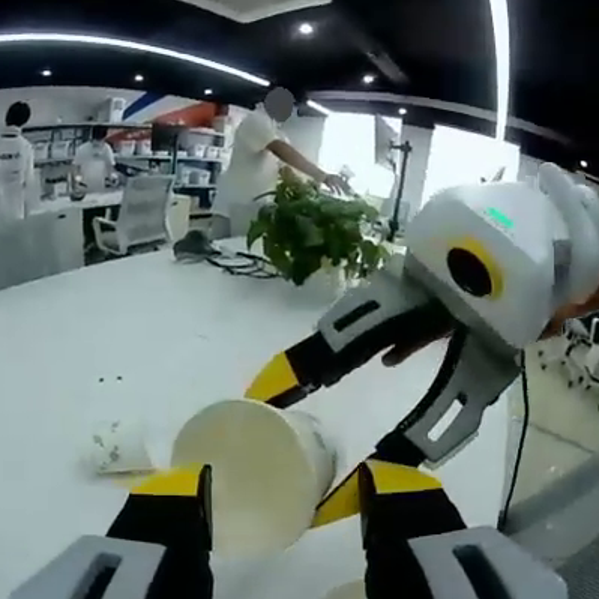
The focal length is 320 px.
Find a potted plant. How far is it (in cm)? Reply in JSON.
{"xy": [311, 231], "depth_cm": 72.4}
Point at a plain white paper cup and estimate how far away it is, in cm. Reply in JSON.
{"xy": [270, 460], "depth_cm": 12.5}
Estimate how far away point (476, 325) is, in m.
0.135
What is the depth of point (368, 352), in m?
0.169
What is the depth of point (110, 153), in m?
3.298
